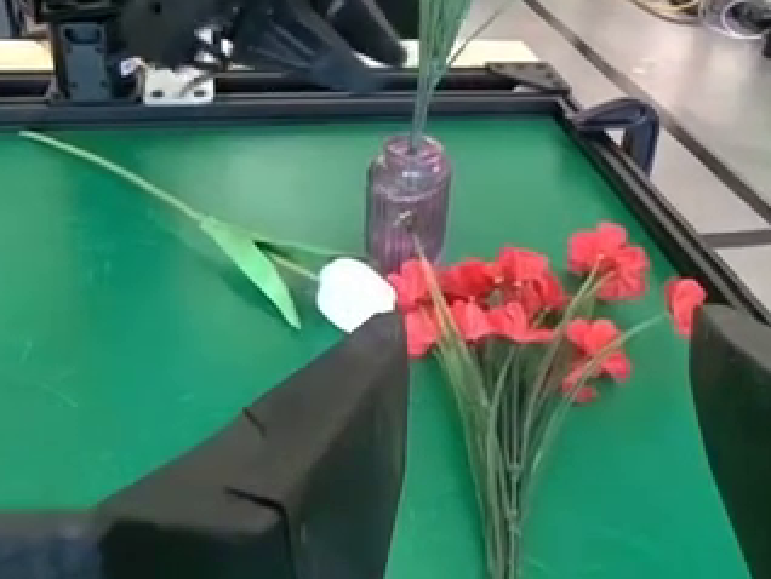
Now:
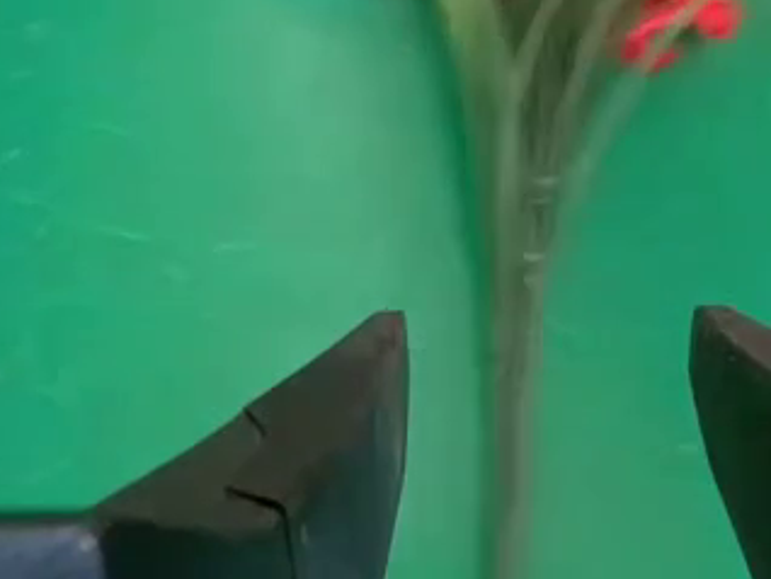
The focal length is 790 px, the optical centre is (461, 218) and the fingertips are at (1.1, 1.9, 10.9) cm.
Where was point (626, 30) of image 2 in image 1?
[559, 375]
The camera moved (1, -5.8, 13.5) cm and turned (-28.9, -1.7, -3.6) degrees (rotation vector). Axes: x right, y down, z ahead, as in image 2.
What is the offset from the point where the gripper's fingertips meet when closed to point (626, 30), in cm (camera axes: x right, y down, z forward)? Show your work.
Same point in image 1: (559, 375)
Lens distortion: small
Corrected for the turn = (559, 375) rotated by (28.9, 1.7, 3.6) degrees = (589, -26)
Disparity in y = -26 - 30 = -56 px
Pixels from centre = -26 - 218 = -244 px
Depth = (focal length * move down - pixels from centre * move ahead) / disparity = (790 * (-5.8) - (-244) * 13.5) / (-56) = (-4582 - (-3294)) / (-56) = -1288 / (-56) = 23.0 cm
Right of the camera = (x - centre x) * depth / focal length = (626 - 461) * 23.0 / 790 = 4.8 cm
Down from the camera = (y - centre y) * depth / focal length = (30 - 218) * 23.0 / 790 = -5.5 cm
Offset = (right, down, depth) - fingertips = (4.8, -5.5, 23.0) - (1.1, 1.9, 10.9) = (3.7, -7.4, 12.1) cm
Between the fingers? no
